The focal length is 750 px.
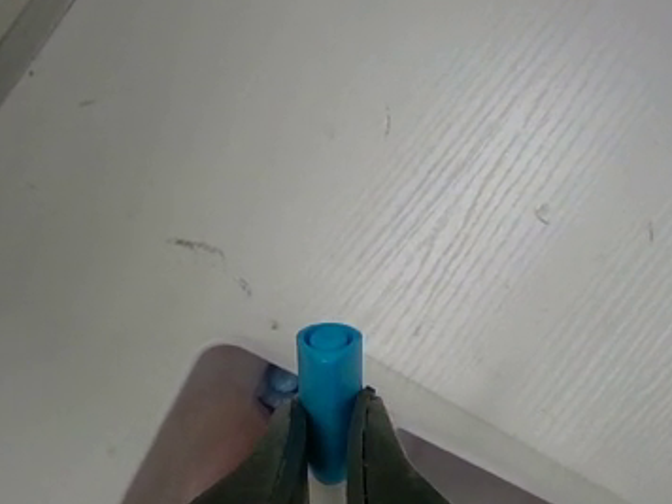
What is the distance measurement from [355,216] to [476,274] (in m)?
0.06

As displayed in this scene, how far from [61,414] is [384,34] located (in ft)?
0.71

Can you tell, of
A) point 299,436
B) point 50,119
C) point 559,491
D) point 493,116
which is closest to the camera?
point 299,436

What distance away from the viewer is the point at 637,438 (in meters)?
0.27

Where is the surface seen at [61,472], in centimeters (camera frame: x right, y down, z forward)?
(-12.3, 9.9, 33.0)

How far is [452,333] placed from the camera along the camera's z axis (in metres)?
0.30

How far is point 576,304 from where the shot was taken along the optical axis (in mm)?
287

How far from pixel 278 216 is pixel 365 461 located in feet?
0.73

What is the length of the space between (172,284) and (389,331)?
9.8 cm

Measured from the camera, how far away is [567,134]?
297 millimetres

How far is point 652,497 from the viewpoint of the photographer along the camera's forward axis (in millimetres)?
270

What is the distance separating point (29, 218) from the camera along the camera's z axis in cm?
35.1

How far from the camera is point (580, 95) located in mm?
298

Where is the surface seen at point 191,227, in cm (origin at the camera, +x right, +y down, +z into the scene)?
(-6.3, -1.0, 33.0)

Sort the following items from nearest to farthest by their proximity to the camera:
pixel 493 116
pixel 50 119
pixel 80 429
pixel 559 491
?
1. pixel 559 491
2. pixel 493 116
3. pixel 80 429
4. pixel 50 119

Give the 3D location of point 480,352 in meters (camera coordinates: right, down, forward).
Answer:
(0.057, 0.040, 0.293)

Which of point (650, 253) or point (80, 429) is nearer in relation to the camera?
point (650, 253)

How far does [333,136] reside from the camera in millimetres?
321

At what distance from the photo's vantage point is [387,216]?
12.21 inches

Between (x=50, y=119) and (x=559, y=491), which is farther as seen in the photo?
(x=50, y=119)

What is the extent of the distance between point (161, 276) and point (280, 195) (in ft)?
0.21

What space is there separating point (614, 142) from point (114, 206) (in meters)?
0.21

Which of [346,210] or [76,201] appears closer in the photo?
[346,210]
